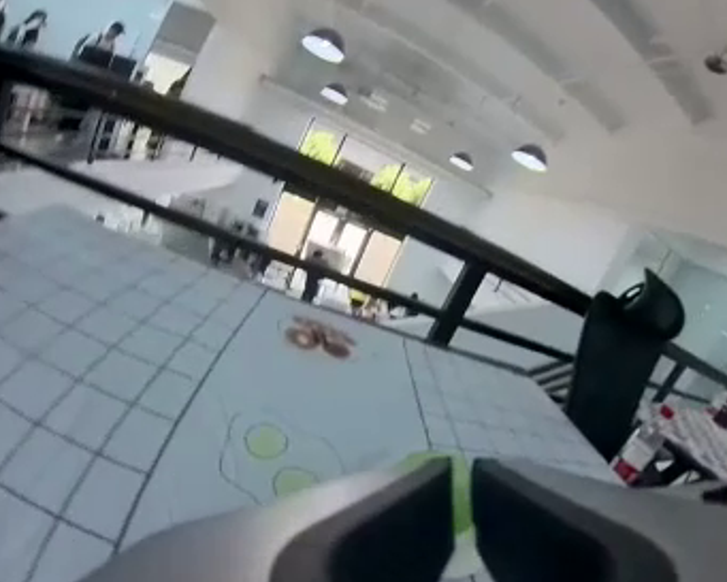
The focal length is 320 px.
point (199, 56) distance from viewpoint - 3.620 m
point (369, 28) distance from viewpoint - 3.953 m
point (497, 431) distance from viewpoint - 0.488 m
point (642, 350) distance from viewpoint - 0.760 m
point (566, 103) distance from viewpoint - 3.395 m
